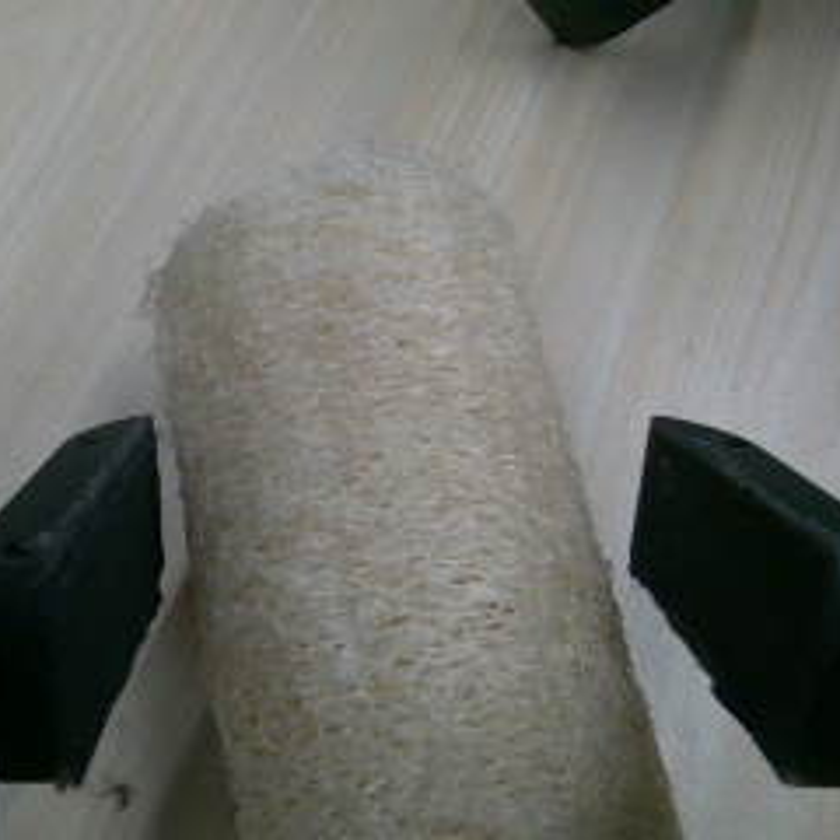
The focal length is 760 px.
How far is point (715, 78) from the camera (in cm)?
15.9
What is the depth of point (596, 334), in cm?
13.6
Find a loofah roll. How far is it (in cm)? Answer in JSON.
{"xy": [386, 526], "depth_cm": 7.2}
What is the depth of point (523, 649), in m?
0.07
